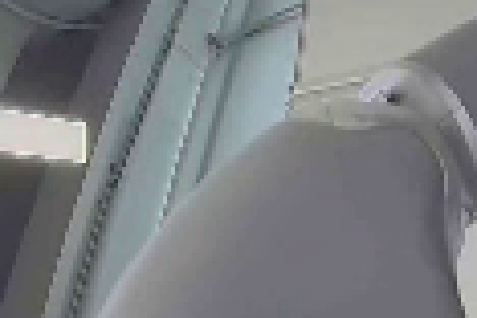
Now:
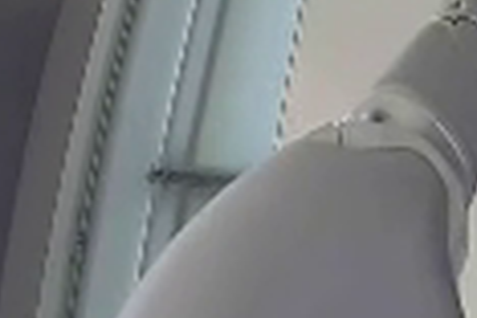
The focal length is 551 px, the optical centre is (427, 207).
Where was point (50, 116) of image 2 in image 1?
out of view
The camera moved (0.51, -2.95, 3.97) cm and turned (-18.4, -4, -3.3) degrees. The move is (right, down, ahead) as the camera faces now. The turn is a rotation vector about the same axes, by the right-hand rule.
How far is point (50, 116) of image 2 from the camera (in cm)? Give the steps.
Match in image 1: out of view, so can't triangulate
Depth ~ 152.9 cm
